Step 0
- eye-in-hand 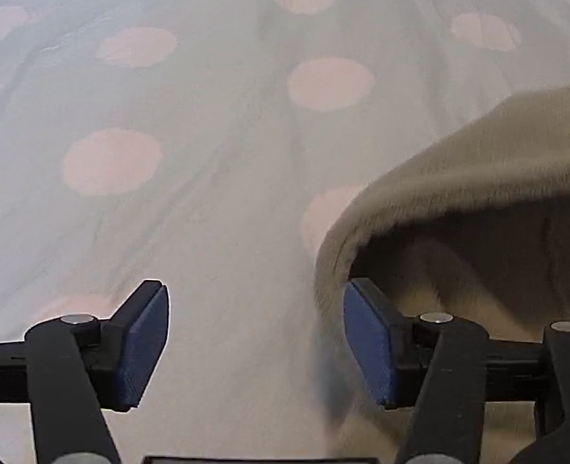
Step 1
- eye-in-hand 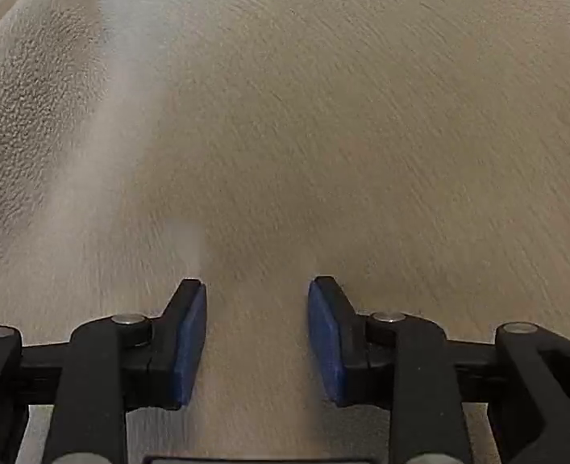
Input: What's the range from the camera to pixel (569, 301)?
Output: 12.3 centimeters
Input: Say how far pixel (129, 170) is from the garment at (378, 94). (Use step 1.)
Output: 6.3 centimeters
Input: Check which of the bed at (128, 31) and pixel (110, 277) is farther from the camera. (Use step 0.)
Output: the bed at (128, 31)
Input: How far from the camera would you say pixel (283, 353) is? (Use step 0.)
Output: 32.1 centimeters
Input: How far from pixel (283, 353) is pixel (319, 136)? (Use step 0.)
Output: 17.3 centimeters
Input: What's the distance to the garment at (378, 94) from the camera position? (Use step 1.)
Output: 14.3 centimeters
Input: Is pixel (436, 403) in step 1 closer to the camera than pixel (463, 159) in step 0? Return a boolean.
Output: true
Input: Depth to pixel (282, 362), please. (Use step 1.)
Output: 12.4 centimeters
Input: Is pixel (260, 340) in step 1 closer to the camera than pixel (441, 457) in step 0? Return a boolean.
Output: false
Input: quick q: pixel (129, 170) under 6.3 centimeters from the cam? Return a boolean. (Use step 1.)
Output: false
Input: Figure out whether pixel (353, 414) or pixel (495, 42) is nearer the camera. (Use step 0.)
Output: pixel (353, 414)
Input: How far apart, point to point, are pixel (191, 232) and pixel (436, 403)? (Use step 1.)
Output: 7.5 centimeters
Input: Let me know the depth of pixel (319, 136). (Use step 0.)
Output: 42.8 centimeters
